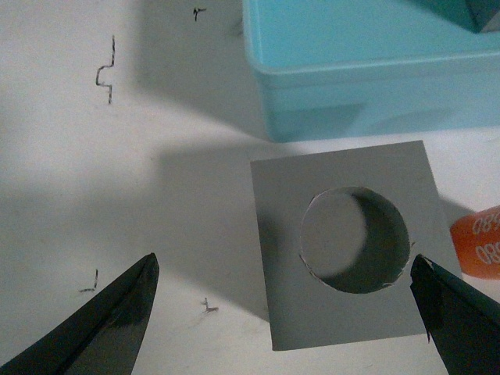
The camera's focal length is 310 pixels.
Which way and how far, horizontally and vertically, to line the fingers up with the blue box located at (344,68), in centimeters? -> Right: 3.6 cm and up: 4.7 cm
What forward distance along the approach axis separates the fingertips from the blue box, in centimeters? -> Roughly 7.9 cm
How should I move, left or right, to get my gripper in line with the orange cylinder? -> Right
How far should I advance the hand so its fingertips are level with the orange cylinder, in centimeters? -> Roughly 7.8 cm
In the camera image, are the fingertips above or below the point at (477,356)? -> Above
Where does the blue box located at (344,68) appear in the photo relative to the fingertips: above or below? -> Above
